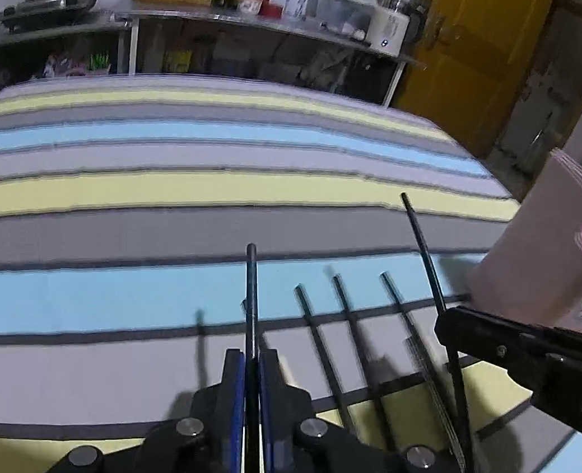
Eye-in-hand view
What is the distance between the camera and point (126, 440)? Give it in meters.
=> Roughly 0.121 m.
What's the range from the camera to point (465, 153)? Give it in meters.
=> Roughly 0.556 m.
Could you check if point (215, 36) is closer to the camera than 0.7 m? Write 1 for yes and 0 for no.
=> 0
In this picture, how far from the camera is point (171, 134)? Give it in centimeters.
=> Roughly 32.0 cm.
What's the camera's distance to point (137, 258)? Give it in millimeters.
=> Roughly 199 mm.
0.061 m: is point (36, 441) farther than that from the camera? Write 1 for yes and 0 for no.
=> 1
